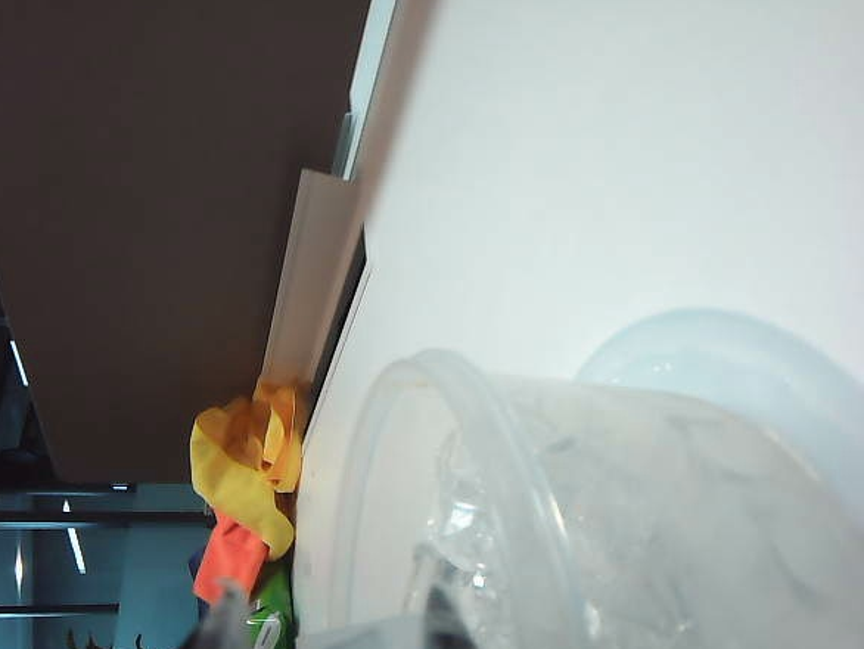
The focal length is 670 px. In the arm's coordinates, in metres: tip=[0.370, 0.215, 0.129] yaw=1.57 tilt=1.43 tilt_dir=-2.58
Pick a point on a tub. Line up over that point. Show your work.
Tub: at (540, 502)
Spot straight below the gripper: (663, 612)
Error right in the image ≈ 0.011 m (measured in the arm's xy plane; from this camera angle, the point appears left of the landing spot)
Error up in the image ≈ 0.013 m
Image right, in the arm's axes = (cos(yaw), sin(yaw)) = (cos(1.57), sin(1.57)) = (0.001, 1.000)
Image up, in the arm's axes = (-sin(yaw), cos(yaw)) = (-1.000, 0.001)
Move = error right · image right + error up · image up = 0.011 · (0.001, 1.000) + 0.013 · (-1.000, 0.001) = (-0.013, 0.011) m
Target = tip + move = (0.370, 0.215) + (-0.013, 0.011) = (0.357, 0.226) m
Length of the move = √((-0.013)² + 0.011²) = 0.017 m
Already lined up (within 0.02 m)? 0.017 < 0.02, so yes
